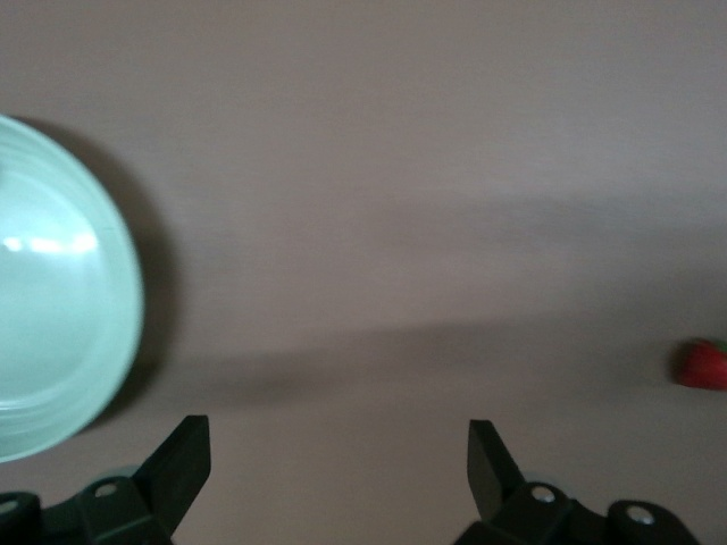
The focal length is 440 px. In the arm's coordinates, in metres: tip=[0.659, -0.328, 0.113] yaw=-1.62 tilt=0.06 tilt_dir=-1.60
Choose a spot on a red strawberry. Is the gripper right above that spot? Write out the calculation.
Red strawberry: pixel (702, 369)
Going straight down, the gripper lands at: (340, 360)
Gap right in the picture ≈ 0.227 m
Gap up in the picture ≈ -0.010 m
Picture right, in the arm's axes = (cos(yaw), sin(yaw)) = (cos(-1.62), sin(-1.62)) = (-0.049, -0.999)
Picture up, in the arm's axes = (-sin(yaw), cos(yaw)) = (0.999, -0.049)
Move = gap right · picture right + gap up · picture up = 0.227 · (-0.049, -0.999) + (-0.010) · (0.999, -0.049) = (-0.021, -0.226) m
Target = tip + move = (0.659, -0.328) + (-0.021, -0.226) = (0.638, -0.554) m
Distance to move = √((-0.021)² + (-0.226)²) = 0.227 m
Lined up (within 0.02 m)? 0.227 ≥ 0.02, so no
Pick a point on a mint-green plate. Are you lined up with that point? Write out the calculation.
Mint-green plate: pixel (72, 294)
Going straight down, the gripper lands at: (340, 360)
Gap right in the picture ≈ -0.157 m
Gap up in the picture ≈ 0.046 m
Picture right, in the arm's axes = (cos(yaw), sin(yaw)) = (cos(-1.62), sin(-1.62)) = (-0.049, -0.999)
Picture up, in the arm's axes = (-sin(yaw), cos(yaw)) = (0.999, -0.049)
Move = gap right · picture right + gap up · picture up = -0.157 · (-0.049, -0.999) + 0.046 · (0.999, -0.049) = (0.054, 0.155) m
Target = tip + move = (0.659, -0.328) + (0.054, 0.155) = (0.713, -0.173) m
Distance to move = √(0.054² + 0.155²) = 0.164 m
Lined up (within 0.02 m)? 0.164 ≥ 0.02, so no
